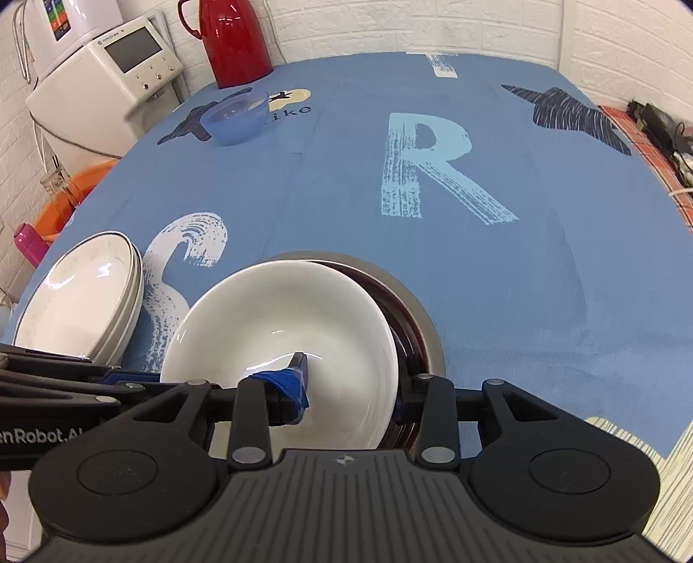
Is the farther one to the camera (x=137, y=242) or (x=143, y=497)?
(x=137, y=242)

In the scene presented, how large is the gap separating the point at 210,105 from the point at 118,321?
0.530 metres

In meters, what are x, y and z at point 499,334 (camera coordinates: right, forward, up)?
(0.097, 0.187, -0.032)

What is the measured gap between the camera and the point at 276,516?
3.9 cm

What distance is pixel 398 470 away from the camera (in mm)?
52

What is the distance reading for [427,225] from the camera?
0.250 metres

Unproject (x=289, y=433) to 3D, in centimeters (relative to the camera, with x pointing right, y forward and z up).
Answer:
(-2.6, 13.7, -7.0)

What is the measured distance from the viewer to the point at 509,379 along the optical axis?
0.169m

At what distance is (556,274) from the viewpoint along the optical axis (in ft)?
0.670

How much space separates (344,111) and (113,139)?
25.49 inches

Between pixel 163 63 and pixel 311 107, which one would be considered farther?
pixel 163 63

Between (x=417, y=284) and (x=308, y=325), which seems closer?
(x=308, y=325)

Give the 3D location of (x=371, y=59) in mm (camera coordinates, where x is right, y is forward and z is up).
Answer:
(55, 573, 480)

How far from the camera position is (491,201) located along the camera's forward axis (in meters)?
0.258

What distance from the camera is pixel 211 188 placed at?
0.336 m

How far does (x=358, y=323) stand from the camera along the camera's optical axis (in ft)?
0.423

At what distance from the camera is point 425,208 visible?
26.2 cm

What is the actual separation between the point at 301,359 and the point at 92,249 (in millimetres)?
280

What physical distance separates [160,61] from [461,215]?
2.713ft

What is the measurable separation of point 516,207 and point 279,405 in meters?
0.252

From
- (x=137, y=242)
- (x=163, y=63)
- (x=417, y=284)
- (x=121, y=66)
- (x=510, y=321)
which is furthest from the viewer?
(x=163, y=63)

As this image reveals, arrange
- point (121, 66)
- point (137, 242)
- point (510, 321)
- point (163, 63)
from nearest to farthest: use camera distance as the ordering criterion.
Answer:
point (510, 321) < point (137, 242) < point (121, 66) < point (163, 63)

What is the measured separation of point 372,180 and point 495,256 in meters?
0.137
